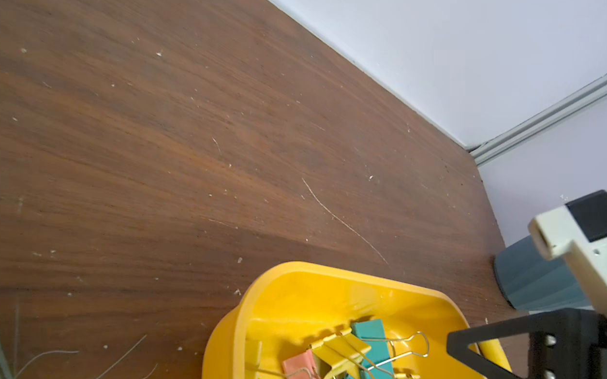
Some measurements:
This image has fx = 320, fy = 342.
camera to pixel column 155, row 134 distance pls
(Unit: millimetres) 243 millimetres
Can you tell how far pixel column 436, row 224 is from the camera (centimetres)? 50.3 centimetres
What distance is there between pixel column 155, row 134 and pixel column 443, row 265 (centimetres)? 40.1 centimetres
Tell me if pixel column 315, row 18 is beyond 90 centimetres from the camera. no
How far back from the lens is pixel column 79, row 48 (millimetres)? 235 millimetres
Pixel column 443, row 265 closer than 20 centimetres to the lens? no
